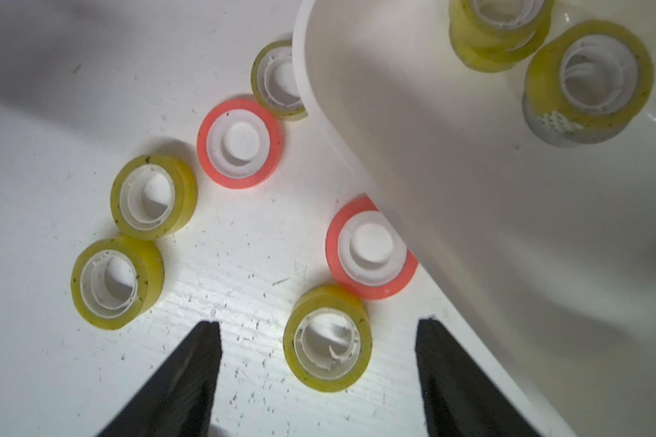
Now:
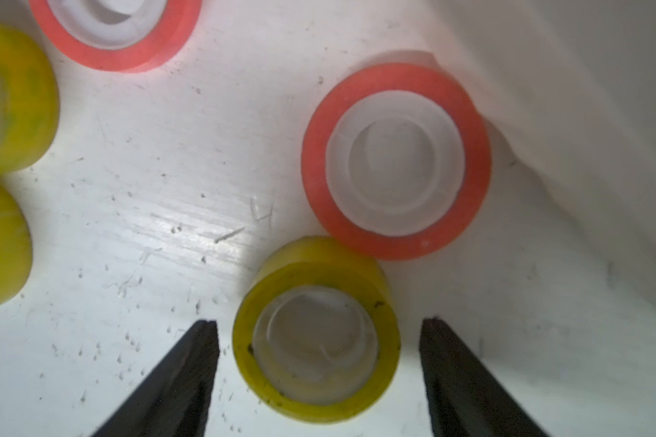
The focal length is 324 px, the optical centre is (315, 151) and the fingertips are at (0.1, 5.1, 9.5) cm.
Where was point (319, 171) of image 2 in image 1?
[334, 248]
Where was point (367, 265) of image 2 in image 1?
[356, 301]
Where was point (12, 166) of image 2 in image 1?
[166, 233]
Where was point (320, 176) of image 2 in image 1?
[334, 250]
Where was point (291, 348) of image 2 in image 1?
[313, 347]
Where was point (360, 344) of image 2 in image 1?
[351, 346]
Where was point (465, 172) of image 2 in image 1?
[407, 255]
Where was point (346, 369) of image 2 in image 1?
[342, 361]
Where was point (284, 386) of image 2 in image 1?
[308, 369]
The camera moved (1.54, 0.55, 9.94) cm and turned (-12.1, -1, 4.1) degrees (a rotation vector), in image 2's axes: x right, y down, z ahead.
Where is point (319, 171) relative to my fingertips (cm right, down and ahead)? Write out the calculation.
Same point in image 1: (334, 248)
Lens distortion: small
With the camera's turn undone = (334, 248) rotated by (12.1, 1, -4.1) degrees = (343, 175)
Disparity in x = 343 - 319 = 24 px
Pixels from centre = 343 - 315 = 28 px
Depth = (focal length * move right - pixels from centre * move ahead) / disparity = (324 * 1.54 - 28 * 9.94) / 24 = (498.96 - 278.32) / 24 = 220.64 / 24 = 9.2 cm
Right of the camera = (x - centre x) * depth / focal length = (319 - 315) * 9.2 / 324 = 0.1 cm
Down from the camera = (y - centre y) * depth / focal length = (171 - 151) * 9.2 / 324 = 0.6 cm
From the fingertips = (right, down, depth) - fingertips = (0.1, 0.6, 9.2) - (0.1, 5.1, 9.5) = (0.0, -4.5, -0.3) cm
Would the fingertips close on that exact spot? no
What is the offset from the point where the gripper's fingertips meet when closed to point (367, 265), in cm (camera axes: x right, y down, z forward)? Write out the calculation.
Same point in image 1: (356, 301)
Lens distortion: small, but non-square pixels can throw off triangulation
Depth by eye: about 9.8 cm
Right of the camera: about 1.5 cm
Down from the camera: about 3.2 cm
From the fingertips = (right, down, depth) - fingertips = (1.5, 3.2, 9.8) - (0.1, 5.1, 9.5) = (1.4, -1.9, 0.3) cm
Would the fingertips close on that exact spot? maybe
